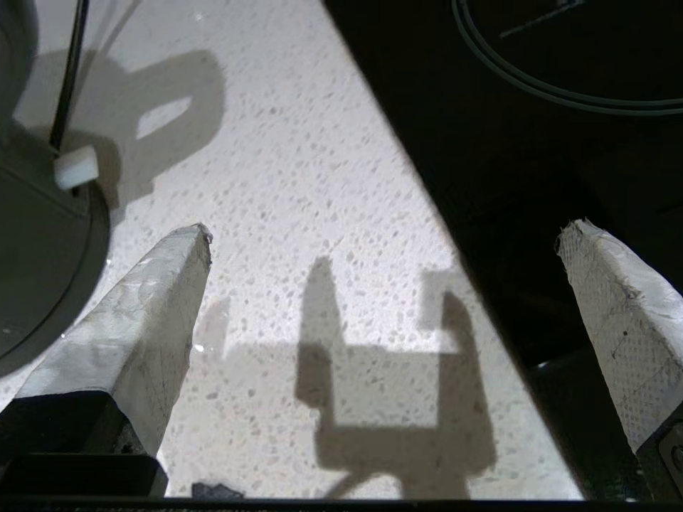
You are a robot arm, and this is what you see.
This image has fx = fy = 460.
> Does the counter located at (287, 214) appear closer to the camera than the spot at (183, 481) in this picture?
no
> which of the spot at (65, 414) and the spot at (395, 420) does the camera see from farther away
the spot at (395, 420)
> What is the depth value of the spot at (486, 348)? Give it in m. No need to be exact.
0.20 m
> Can you estimate how far the spot at (486, 348) is from the spot at (361, 444)? Give it in m. No need to be exact.
0.07 m
